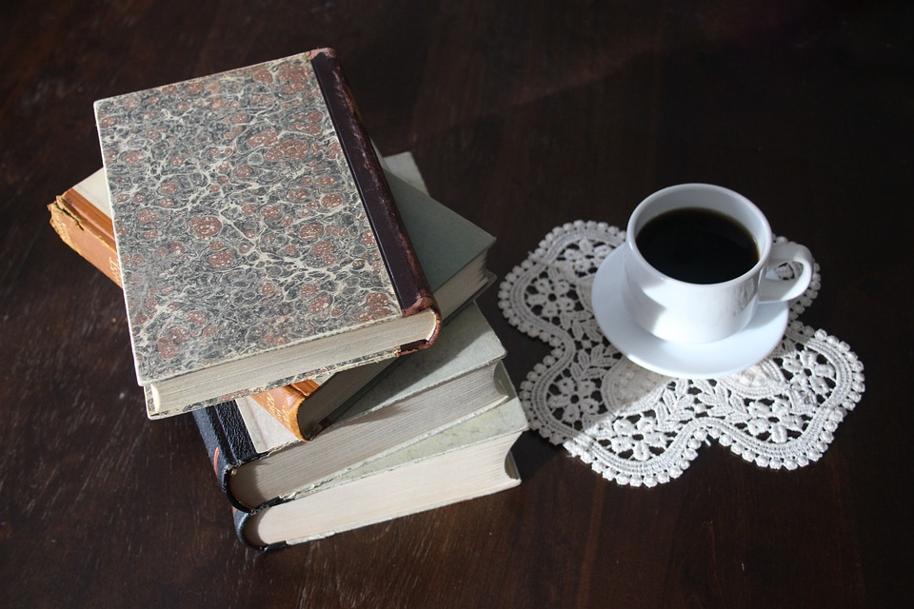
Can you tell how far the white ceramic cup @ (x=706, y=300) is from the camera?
754 mm

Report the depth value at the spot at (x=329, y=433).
724 mm

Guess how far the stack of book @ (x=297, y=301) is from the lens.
674 mm

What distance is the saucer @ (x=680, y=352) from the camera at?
805 mm

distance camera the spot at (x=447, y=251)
728 mm

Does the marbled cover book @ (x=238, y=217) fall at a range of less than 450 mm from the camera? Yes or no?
no

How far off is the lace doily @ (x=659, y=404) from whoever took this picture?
805 mm

